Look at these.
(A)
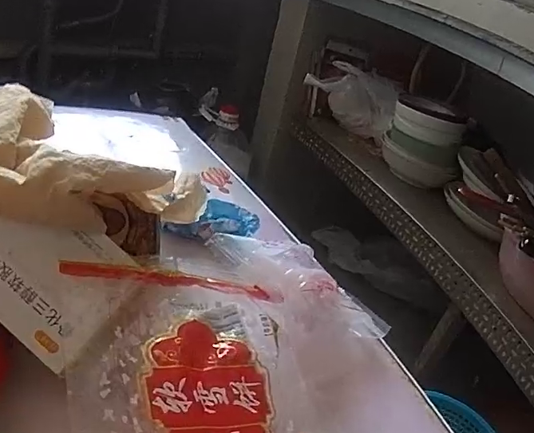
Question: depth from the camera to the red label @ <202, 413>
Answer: Looks like 206 mm.

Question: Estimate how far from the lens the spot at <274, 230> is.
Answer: The depth is 446 mm.

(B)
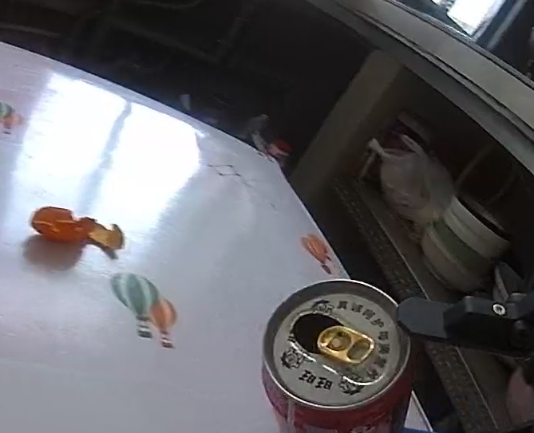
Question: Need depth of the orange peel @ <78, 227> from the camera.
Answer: Around 273 mm.

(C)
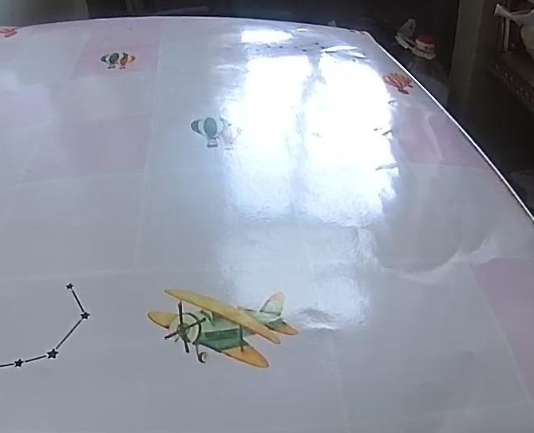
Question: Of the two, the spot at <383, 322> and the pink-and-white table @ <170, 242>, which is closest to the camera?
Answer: The spot at <383, 322>.

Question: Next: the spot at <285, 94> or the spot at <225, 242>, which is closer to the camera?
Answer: the spot at <225, 242>

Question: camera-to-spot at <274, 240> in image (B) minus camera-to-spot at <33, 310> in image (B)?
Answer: 203 mm farther.

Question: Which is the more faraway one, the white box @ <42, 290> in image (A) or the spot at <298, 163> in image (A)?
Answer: The spot at <298, 163> in image (A) lies farther out.

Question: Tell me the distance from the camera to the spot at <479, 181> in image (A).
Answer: It's 839 mm away.

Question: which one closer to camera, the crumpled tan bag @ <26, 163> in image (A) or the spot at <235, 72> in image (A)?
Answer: the crumpled tan bag @ <26, 163> in image (A)

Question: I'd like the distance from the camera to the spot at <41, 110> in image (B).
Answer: 392 mm.

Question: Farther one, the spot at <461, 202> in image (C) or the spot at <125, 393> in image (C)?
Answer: The spot at <461, 202> in image (C) is farther.

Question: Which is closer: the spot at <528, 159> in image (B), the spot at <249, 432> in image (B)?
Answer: The spot at <249, 432> in image (B) sits closer.

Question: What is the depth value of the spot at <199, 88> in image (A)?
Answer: About 1552 mm from the camera.

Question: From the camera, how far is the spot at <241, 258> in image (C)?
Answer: 269 mm.

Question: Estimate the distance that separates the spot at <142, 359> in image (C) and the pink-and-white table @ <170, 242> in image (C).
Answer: Somewhere around 82 mm.

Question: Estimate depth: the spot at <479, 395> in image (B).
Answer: About 697 mm from the camera.

